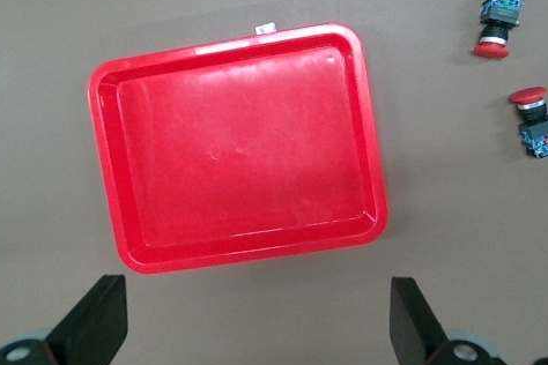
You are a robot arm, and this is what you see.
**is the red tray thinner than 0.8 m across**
yes

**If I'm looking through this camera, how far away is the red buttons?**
About 0.511 m.

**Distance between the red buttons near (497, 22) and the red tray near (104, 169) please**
~0.492 m

